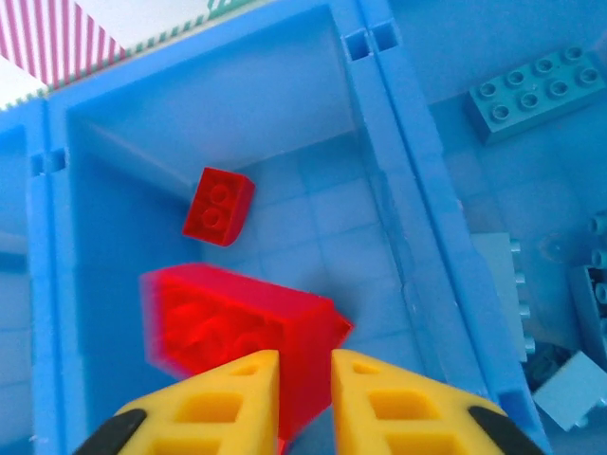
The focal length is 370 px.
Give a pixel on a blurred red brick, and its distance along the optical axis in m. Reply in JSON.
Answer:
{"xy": [242, 333], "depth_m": 0.104}

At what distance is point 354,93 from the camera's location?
157mm

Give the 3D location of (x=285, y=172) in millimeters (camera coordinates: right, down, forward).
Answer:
(-10, -39, 259)

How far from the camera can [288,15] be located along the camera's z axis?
15.4 centimetres

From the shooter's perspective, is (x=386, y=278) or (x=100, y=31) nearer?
(x=386, y=278)

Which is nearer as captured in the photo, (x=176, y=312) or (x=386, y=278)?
(x=176, y=312)

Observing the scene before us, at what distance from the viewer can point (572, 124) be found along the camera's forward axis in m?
0.221

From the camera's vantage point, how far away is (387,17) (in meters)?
0.143

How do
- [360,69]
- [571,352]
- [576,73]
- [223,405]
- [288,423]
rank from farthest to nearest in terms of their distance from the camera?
1. [576,73]
2. [571,352]
3. [360,69]
4. [288,423]
5. [223,405]

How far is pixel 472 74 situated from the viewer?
0.222 metres

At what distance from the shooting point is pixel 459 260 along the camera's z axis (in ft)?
0.391

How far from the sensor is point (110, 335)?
163mm

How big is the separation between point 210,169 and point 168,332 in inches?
5.88

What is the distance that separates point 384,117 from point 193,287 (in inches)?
3.51

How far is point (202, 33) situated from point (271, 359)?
0.479ft

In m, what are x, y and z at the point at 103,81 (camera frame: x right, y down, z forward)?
(-0.091, -0.069, 0.173)

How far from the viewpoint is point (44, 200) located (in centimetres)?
16.6

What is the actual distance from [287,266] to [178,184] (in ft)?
0.311
